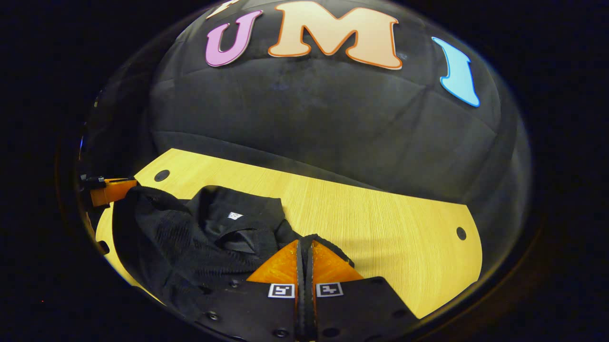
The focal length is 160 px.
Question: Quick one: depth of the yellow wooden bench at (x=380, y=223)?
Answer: 246 mm

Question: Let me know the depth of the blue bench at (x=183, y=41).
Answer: not in the image

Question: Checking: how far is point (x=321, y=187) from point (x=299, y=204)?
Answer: 67 mm

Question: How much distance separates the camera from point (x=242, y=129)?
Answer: 387 mm

